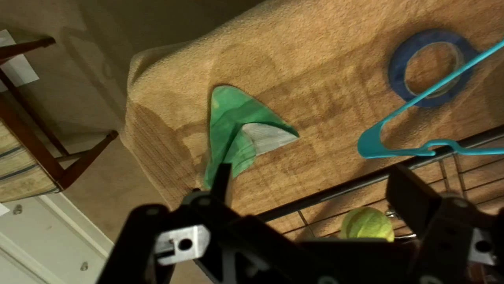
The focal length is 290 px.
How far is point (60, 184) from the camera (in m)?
1.02
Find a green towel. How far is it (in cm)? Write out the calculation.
Location: (249, 131)
Edge pixels: (212, 96), (252, 162)
Apparent size = sqrt((252 - 212)^2 + (162 - 96)^2) = 77 px
True size ≈ 13.5 cm
Depth = focal length * true size / apparent size = 290 * 13.5 / 77 = 50.8 cm
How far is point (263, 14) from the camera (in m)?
0.41
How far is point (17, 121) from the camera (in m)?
0.95
